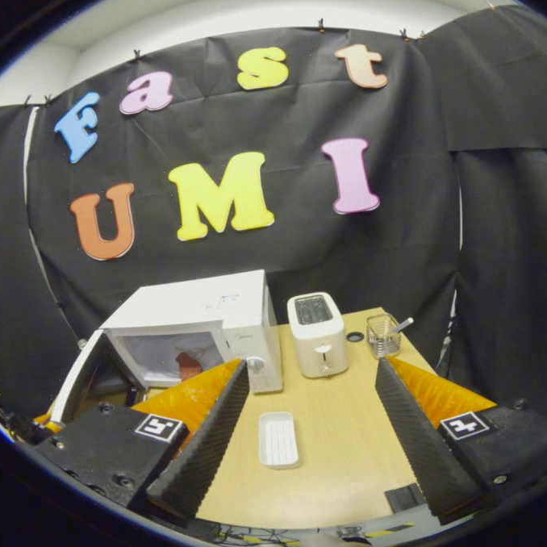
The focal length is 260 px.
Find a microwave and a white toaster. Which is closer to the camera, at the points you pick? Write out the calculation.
Microwave: at (204, 318), depth ~ 49.8 cm
White toaster: at (315, 319), depth ~ 62.1 cm
Compare the depths: 49.8 < 62.1
Answer: microwave
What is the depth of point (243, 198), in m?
0.867
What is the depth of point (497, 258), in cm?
78.3
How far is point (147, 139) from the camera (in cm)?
73.7
